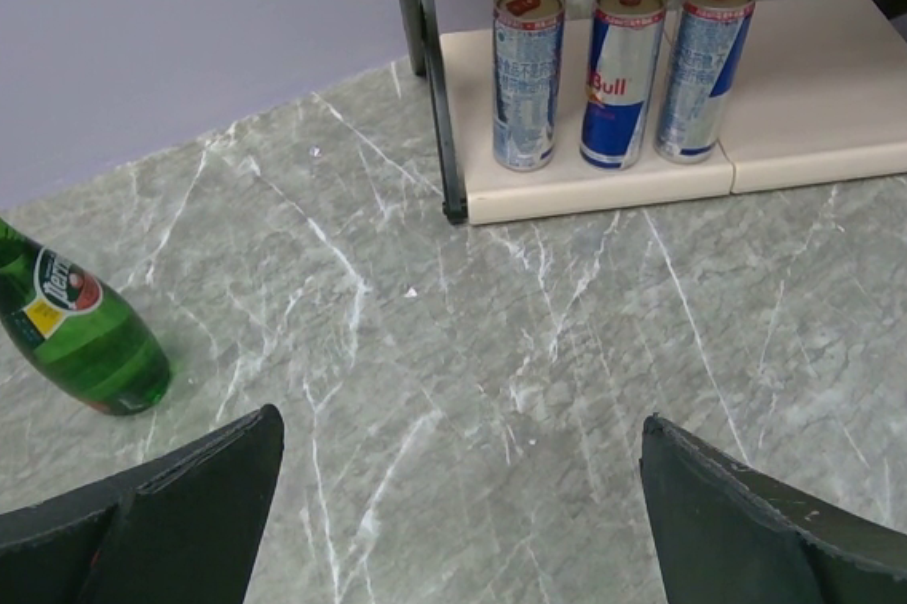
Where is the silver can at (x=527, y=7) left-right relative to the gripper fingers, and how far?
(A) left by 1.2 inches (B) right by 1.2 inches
B
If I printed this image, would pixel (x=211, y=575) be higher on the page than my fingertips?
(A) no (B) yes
A
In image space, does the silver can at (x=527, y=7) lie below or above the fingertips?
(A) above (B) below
A
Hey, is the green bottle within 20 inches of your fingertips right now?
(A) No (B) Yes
B
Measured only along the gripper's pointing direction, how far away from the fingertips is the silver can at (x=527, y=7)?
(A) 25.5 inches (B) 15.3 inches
B
